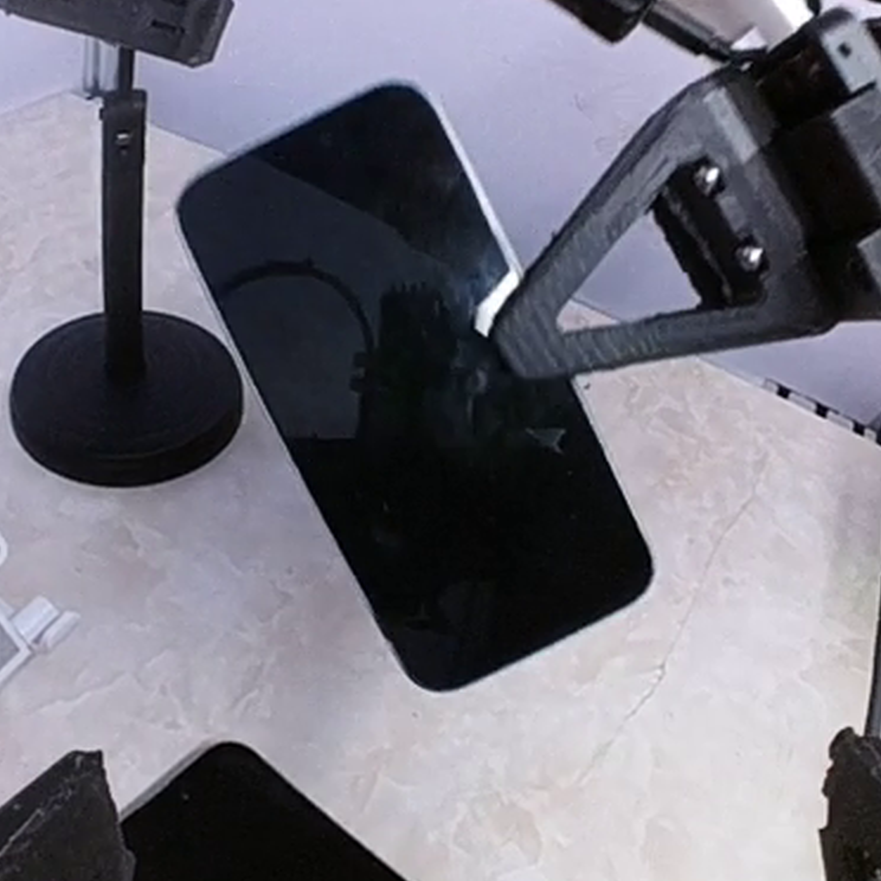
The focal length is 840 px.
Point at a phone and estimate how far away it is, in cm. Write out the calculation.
Position in the image: (413, 387)
Endpoints: (288, 131), (546, 645)
Size in the image = √((546 − 288)² + (645 − 131)²) = 575 px
Real size ≈ 13.9 cm
Distance from the camera = focal length × real size ÷ size in the image = 840 × 13.9 ÷ 575 = 20.3 cm
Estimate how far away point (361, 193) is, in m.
0.189
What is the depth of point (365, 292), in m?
0.191
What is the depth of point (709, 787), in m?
0.280
